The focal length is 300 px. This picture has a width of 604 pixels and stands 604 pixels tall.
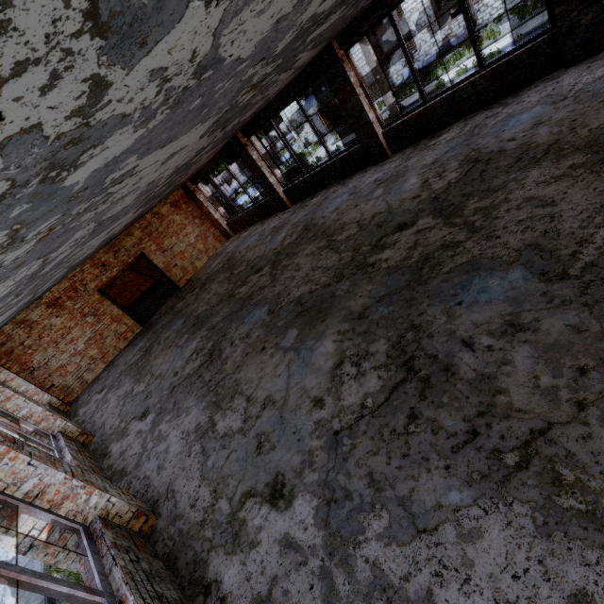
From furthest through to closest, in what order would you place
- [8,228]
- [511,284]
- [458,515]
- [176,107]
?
[511,284] > [176,107] > [8,228] > [458,515]

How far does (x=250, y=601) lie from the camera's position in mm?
2455

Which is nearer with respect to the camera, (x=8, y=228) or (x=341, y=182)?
(x=8, y=228)

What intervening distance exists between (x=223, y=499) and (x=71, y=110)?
3711 millimetres

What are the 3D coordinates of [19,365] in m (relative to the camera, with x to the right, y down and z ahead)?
(-9.39, 2.12, 10.03)

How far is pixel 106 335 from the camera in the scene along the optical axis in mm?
11773

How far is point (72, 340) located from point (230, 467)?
10.6 m

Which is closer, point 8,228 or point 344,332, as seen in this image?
point 8,228

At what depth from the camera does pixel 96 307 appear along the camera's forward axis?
1166cm

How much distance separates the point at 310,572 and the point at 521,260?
11.7ft

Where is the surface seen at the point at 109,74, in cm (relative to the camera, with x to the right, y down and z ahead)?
(-99, -117, 156)

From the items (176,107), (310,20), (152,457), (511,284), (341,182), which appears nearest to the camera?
(176,107)

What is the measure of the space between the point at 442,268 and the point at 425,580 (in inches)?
126

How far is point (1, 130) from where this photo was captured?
132 centimetres

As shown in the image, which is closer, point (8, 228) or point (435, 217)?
point (8, 228)

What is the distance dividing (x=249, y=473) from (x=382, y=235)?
440 centimetres

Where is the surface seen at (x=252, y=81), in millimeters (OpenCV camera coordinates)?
(-747, -3323, 4555)

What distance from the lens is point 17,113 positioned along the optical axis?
1.30 m

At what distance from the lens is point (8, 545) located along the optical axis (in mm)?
2918

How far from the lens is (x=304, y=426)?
11.3 feet

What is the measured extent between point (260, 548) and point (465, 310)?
3.06 metres

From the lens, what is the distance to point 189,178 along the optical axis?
13664mm

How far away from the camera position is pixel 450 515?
6.81 ft
